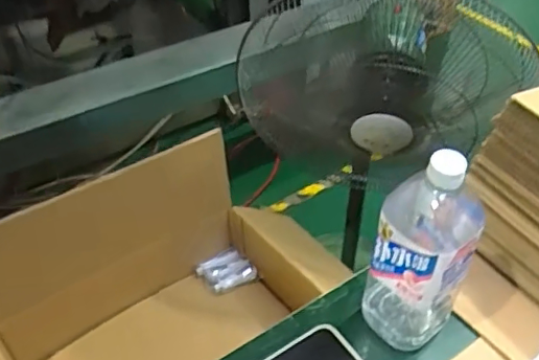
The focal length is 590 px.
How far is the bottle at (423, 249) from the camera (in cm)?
57.4
